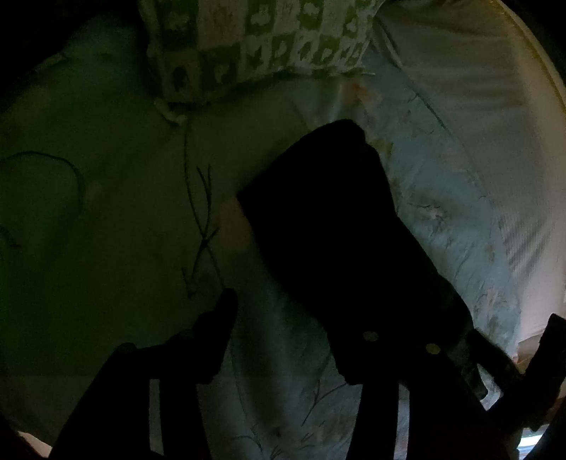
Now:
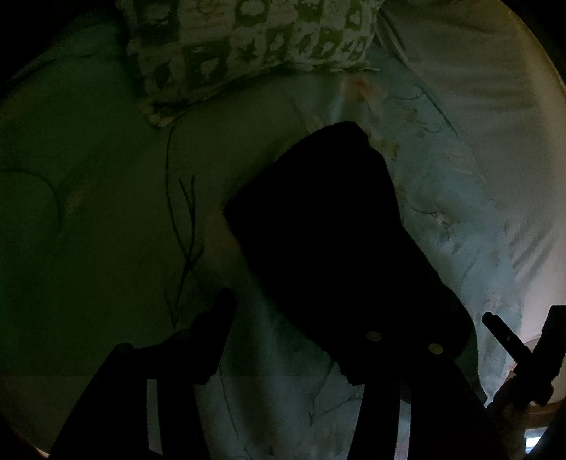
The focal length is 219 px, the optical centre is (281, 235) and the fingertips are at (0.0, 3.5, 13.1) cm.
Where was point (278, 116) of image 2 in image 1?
[282, 116]
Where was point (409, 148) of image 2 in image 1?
[403, 147]
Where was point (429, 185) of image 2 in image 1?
[423, 182]
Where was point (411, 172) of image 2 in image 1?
[406, 169]
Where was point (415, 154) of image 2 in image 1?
[409, 153]
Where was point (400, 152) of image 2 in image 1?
[394, 150]
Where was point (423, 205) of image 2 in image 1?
[417, 199]
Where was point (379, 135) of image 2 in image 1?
[374, 134]
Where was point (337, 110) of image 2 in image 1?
[335, 111]
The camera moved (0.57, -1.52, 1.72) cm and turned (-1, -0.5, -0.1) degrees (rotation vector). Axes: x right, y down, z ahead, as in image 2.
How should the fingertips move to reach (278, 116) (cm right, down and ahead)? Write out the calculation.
Match in image 1: (282, 116)
Lens distortion: too large to triangulate
Estimated depth ≈ 18.3 cm
Right of the camera ≈ -0.3 cm
Down from the camera ≈ -11.2 cm
From the fingertips = (right, down, depth) - fingertips = (-0.3, -11.2, 18.3) - (0.0, 3.5, 13.1) = (-0.3, -14.7, 5.2) cm
If I closed now, would that point be between the fingertips? no
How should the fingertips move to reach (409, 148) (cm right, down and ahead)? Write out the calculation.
Match in image 1: (403, 147)
Lens distortion: too large to triangulate
Estimated depth ≈ 24.7 cm
Right of the camera ≈ 17.6 cm
Down from the camera ≈ -12.0 cm
From the fingertips = (right, down, depth) - fingertips = (17.6, -12.0, 24.7) - (0.0, 3.5, 13.1) = (17.6, -15.5, 11.6) cm
If I closed now, would that point be between the fingertips? no
